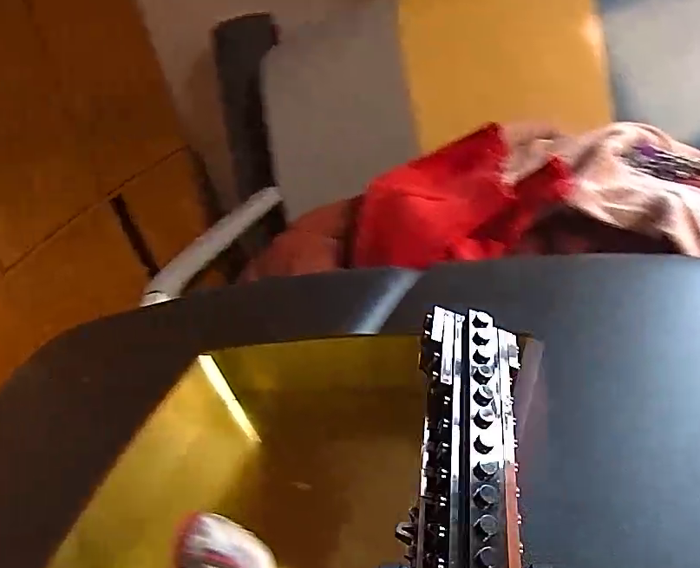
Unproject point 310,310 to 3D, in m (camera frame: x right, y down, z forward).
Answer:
(-0.042, 0.027, 0.567)

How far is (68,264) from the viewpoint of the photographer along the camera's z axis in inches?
50.08

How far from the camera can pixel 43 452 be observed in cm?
56.9

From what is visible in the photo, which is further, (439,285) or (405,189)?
(405,189)

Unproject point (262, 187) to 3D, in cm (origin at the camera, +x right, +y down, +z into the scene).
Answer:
(-22.9, -25.4, 135.8)

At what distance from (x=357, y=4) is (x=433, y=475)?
1.132m

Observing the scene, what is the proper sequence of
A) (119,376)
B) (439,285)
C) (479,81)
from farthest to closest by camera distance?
(479,81) > (119,376) > (439,285)

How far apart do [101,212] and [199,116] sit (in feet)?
1.479

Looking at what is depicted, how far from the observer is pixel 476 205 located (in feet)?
2.348

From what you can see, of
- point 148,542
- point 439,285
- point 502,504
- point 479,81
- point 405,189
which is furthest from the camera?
point 479,81

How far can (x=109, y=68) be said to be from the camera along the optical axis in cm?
140.6

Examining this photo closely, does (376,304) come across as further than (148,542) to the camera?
Yes

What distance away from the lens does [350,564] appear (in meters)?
0.258

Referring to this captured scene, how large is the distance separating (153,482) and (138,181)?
1.309 meters

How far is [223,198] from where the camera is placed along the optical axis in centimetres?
174.2

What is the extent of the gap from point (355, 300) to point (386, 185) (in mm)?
388

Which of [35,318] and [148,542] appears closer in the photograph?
[148,542]

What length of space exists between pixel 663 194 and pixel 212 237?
2.756ft

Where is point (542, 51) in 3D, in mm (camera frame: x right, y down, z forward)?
(315, -447, 874)

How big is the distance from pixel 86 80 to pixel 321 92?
750 mm

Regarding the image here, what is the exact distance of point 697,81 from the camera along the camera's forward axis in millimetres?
743

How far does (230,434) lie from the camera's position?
408mm

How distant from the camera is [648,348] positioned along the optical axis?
330 millimetres
